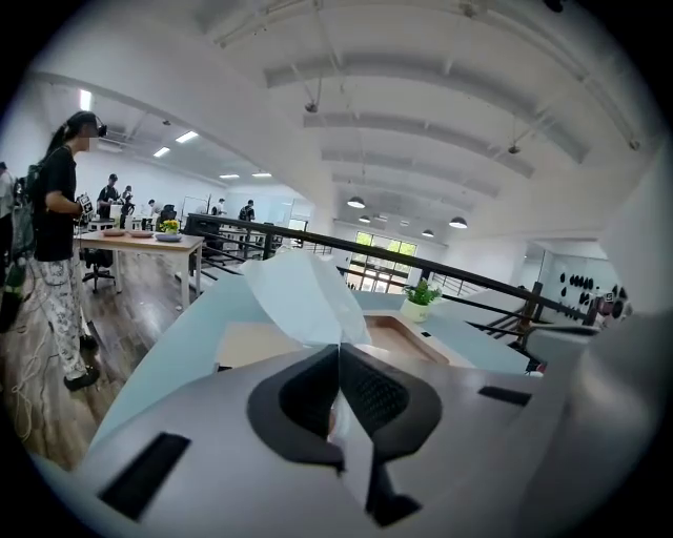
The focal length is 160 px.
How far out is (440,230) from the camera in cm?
591.2

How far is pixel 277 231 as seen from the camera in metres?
1.369

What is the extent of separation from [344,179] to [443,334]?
6249 millimetres

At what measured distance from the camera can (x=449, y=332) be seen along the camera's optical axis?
1.923 ft

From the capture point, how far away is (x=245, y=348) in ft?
0.973

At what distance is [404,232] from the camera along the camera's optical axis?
632.3 cm

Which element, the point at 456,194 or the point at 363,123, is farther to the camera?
the point at 456,194

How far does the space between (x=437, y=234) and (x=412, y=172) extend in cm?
318.9

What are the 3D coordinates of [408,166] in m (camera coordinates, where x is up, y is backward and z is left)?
(2.925, -3.874, -1.990)

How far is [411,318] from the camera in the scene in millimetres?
620

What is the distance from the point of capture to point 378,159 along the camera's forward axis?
403.3 cm

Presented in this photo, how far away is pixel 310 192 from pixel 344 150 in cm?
166.2

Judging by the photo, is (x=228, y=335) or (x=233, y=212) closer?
(x=228, y=335)

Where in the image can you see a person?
(54,211)

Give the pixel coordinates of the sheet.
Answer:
(301,301)

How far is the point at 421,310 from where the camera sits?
0.611 m

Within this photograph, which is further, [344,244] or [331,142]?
[331,142]

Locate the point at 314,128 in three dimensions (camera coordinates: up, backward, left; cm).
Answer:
(349.8, -318.6, 59.3)

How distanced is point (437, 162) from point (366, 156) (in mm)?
2021
